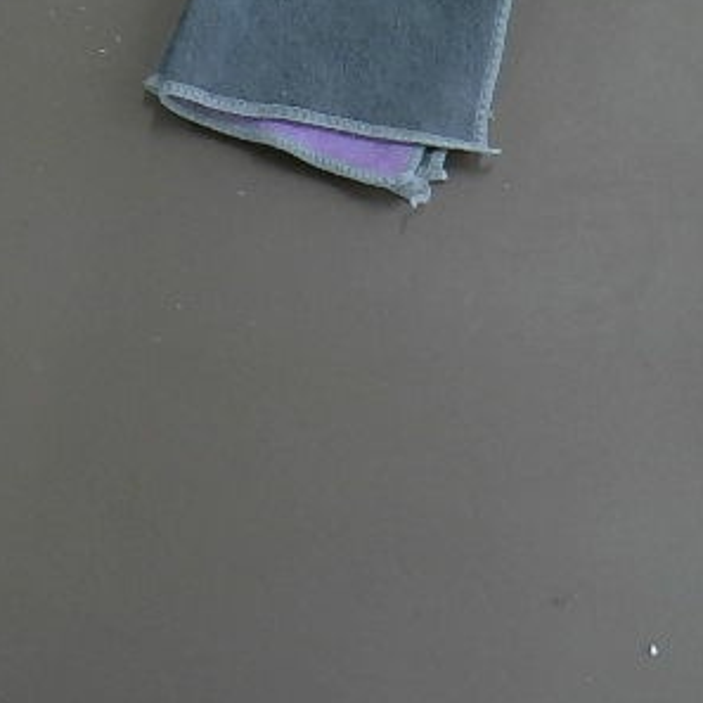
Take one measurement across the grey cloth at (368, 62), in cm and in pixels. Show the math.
True size ~ 12.7 cm
Endpoints: (173, 34), (492, 80)
Size in pixels = sqrt((492 - 173)**2 + (80 - 34)**2) = 322 px
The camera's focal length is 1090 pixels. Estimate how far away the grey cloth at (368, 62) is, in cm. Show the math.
Depth = focal length * true size / size in pixels = 1090 * 12.7 / 322 = 43.0 cm
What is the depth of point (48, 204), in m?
0.429
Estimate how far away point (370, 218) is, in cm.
43.0
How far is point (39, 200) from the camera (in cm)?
42.9
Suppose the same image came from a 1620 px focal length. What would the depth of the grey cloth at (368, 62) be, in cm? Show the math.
Depth = focal length * true size / size in pixels = 1620 * 12.7 / 322 = 63.9 cm
